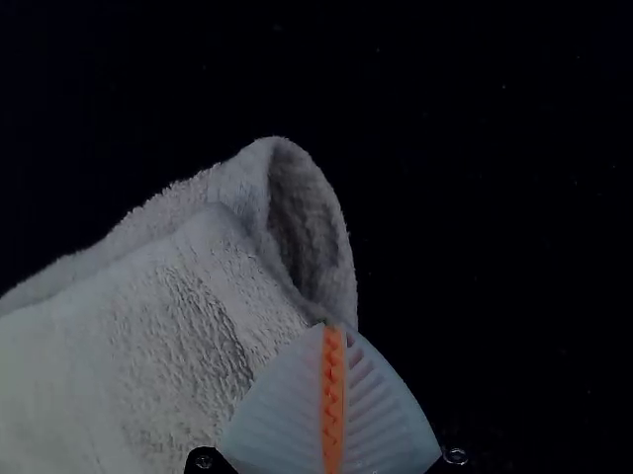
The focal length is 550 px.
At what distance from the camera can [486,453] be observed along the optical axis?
13.1 centimetres
